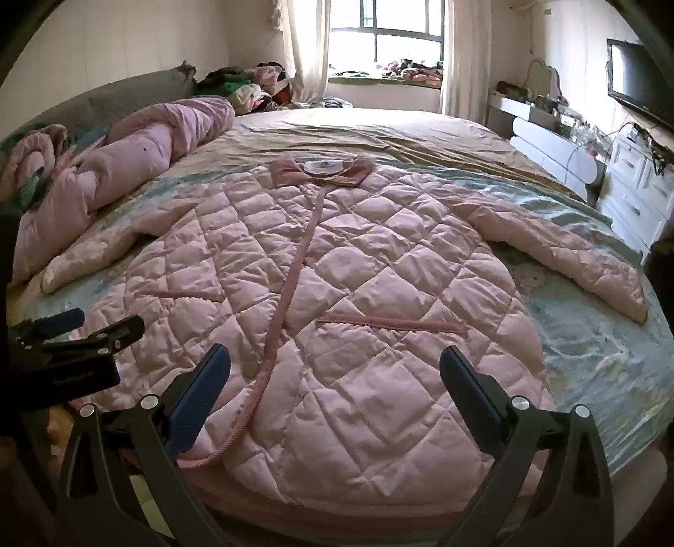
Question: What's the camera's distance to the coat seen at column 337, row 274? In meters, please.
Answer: 0.286 meters

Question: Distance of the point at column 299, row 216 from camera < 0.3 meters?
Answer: no

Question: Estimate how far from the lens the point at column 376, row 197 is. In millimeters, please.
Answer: 438 millimeters

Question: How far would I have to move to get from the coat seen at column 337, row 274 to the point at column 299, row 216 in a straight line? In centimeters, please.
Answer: 16.5 centimeters

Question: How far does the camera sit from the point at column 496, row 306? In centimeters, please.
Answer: 23.1 centimeters

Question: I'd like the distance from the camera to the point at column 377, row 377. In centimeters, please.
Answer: 18.5 centimeters

